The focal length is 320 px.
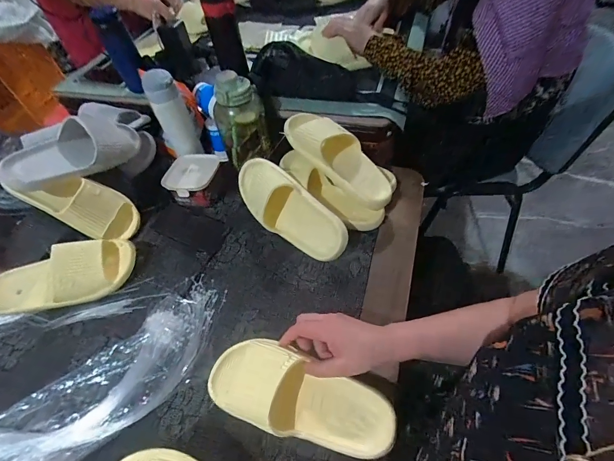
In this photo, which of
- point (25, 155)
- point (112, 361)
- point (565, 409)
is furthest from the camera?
point (25, 155)

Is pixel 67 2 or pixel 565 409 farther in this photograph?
pixel 67 2

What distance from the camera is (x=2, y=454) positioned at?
421mm

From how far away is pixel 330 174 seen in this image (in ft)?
2.047

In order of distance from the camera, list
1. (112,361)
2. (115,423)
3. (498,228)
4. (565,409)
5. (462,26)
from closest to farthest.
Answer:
(565,409) → (115,423) → (112,361) → (462,26) → (498,228)

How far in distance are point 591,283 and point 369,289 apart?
0.478 m

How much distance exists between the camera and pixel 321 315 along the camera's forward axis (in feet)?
1.457

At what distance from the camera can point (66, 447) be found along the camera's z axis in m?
0.426

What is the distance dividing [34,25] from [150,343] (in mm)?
2552

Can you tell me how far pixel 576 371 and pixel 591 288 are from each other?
7.5 centimetres

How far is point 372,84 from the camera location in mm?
736

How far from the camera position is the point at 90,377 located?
488 millimetres

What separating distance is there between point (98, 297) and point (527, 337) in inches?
24.93

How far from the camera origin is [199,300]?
0.545 meters

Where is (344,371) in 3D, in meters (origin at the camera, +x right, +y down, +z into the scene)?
(0.048, 0.179, 0.406)

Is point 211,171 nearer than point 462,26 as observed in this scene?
Yes

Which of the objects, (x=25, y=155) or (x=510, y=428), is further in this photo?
(x=25, y=155)

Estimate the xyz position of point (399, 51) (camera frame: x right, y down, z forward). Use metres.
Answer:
(0.210, -0.405, 0.725)

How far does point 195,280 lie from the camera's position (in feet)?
1.909

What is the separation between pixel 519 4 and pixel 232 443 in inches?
34.54

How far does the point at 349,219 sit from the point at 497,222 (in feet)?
3.491

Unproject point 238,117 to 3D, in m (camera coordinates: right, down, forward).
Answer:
(-0.140, -0.231, 0.654)

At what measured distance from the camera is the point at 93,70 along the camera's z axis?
0.894 meters
